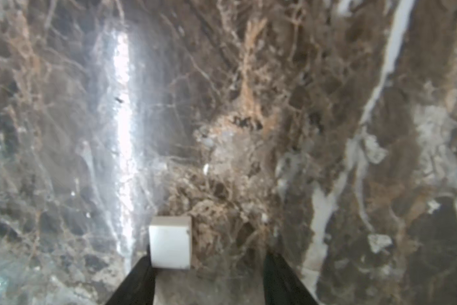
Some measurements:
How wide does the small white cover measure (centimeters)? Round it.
2 centimetres
